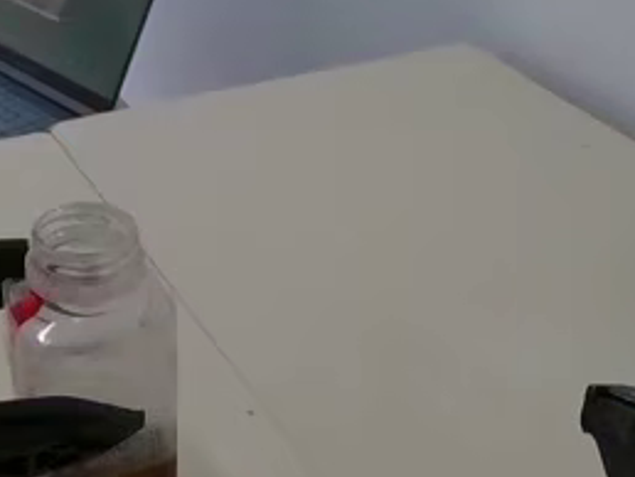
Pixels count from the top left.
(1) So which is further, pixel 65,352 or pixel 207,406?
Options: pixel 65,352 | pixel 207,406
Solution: pixel 207,406
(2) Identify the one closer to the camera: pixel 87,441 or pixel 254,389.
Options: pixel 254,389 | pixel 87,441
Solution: pixel 87,441
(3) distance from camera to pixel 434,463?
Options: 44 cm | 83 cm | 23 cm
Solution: 44 cm
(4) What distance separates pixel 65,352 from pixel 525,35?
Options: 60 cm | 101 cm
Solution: 60 cm
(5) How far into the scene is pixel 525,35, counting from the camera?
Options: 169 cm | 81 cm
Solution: 81 cm
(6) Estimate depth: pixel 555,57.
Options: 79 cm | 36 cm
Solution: 79 cm
